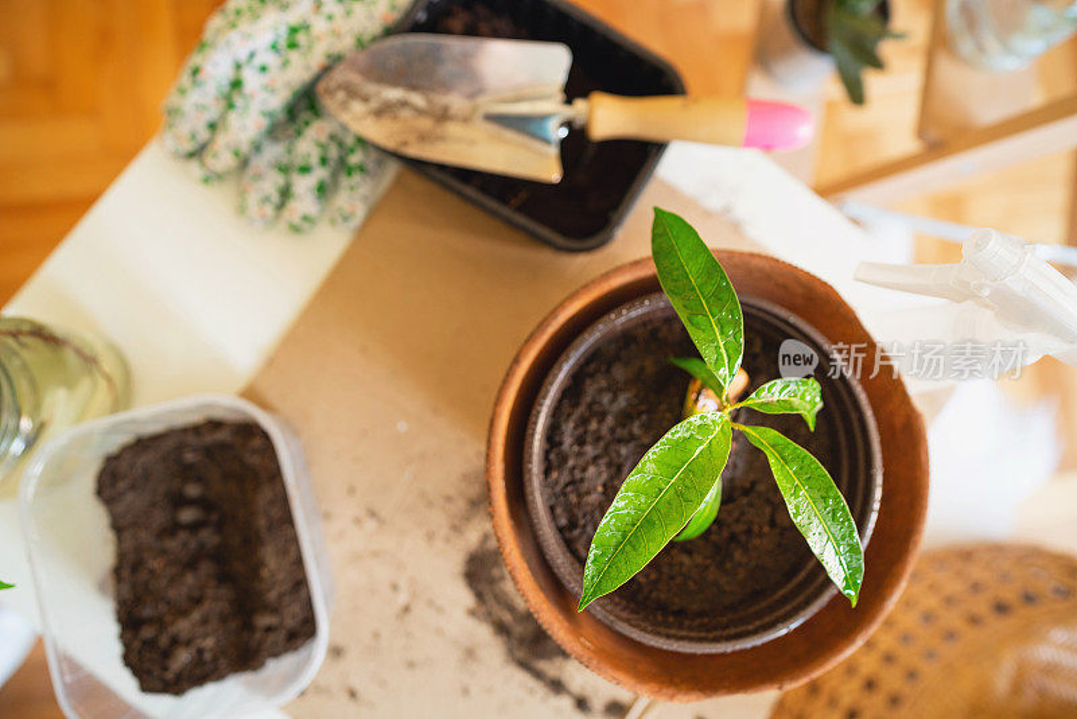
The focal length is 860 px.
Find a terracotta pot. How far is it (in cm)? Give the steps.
Position in the image: (777, 651)
Endpoints: (490, 424), (906, 570)
Size in pixels = √((906 - 490)² + (570 - 424)²) = 441 px
True size ≈ 19.2 cm
Depth = focal length · true size / size in pixels = 860 · 19.2 / 441 = 37.4 cm
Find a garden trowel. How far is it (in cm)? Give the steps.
Position in the image: (520, 107)
Endpoints: (318, 86), (811, 131)
Size in pixels = √((811 - 318)² + (131 - 86)²) = 495 px
True size ≈ 27.2 cm
Depth = focal length · true size / size in pixels = 860 · 27.2 / 495 = 47.3 cm
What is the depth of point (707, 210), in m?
0.506
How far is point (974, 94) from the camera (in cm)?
58.3
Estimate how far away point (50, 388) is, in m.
0.469
